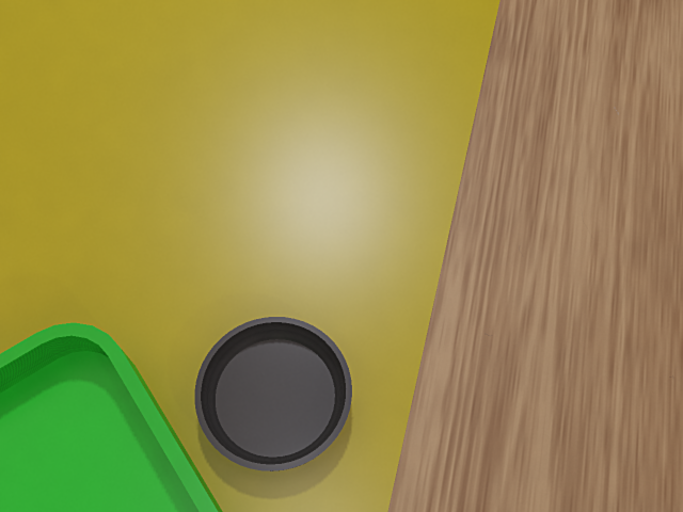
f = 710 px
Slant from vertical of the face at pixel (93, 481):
90°
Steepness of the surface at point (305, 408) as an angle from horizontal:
0°
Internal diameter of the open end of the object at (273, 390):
7.5 cm
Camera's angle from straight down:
26°
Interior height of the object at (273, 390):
1.2 cm
